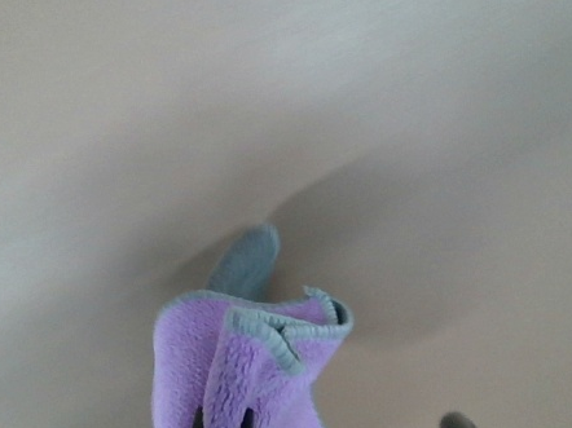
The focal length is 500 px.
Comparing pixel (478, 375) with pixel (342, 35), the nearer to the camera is pixel (342, 35).
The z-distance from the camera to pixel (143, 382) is 34 centimeters.
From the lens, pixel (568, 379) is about 34 centimeters away.
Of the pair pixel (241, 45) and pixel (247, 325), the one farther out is pixel (241, 45).
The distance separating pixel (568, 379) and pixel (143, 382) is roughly 30 centimeters.
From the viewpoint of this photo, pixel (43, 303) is 33 centimeters away.
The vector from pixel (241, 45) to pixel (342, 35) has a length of 6 centimeters.
